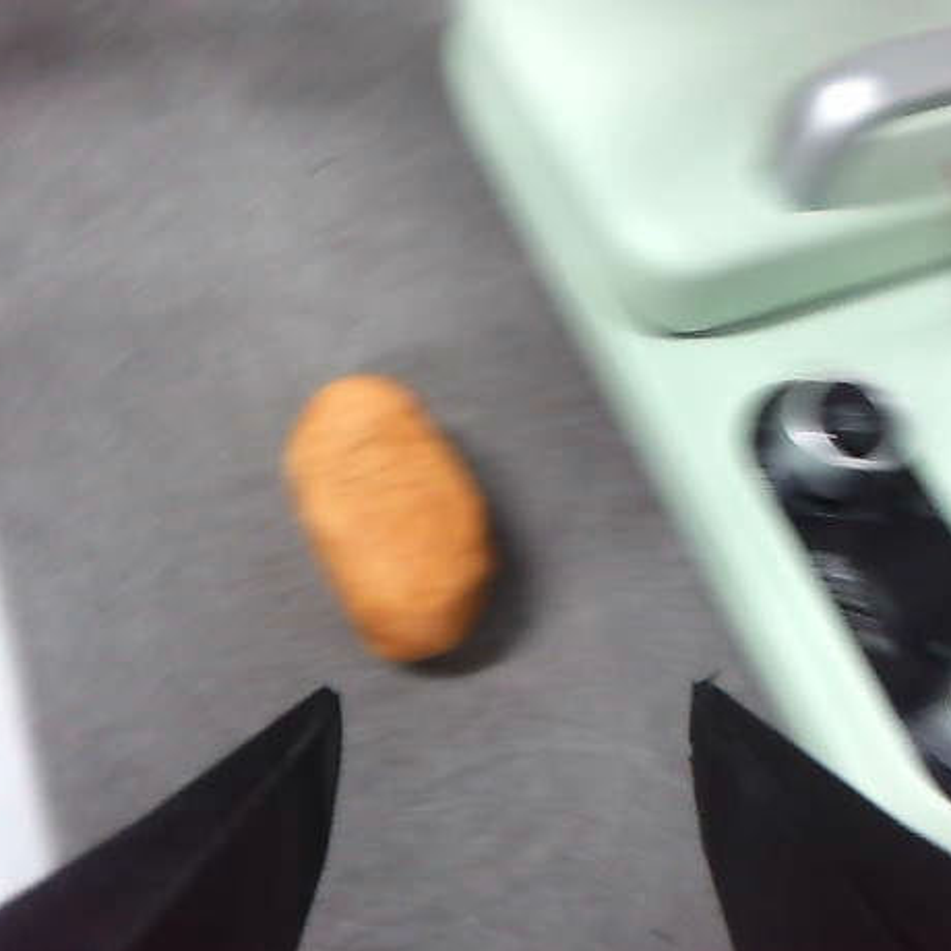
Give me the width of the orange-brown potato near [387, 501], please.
around 5.0cm
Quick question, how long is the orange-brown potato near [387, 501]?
around 8.8cm
